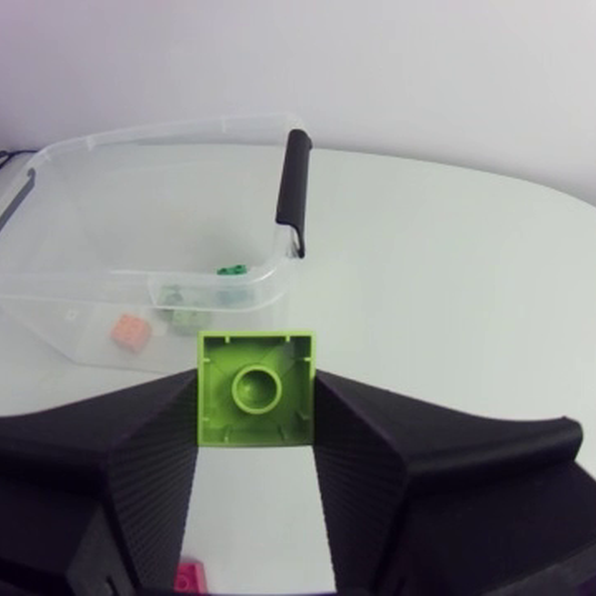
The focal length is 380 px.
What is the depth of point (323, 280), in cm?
40.0
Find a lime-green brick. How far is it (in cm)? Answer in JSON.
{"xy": [255, 363], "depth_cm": 10.2}
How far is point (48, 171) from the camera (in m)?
0.343
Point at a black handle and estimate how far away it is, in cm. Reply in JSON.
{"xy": [297, 156], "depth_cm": 24.2}
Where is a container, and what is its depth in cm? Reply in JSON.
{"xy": [134, 247], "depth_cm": 42.0}
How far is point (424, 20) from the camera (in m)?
0.364
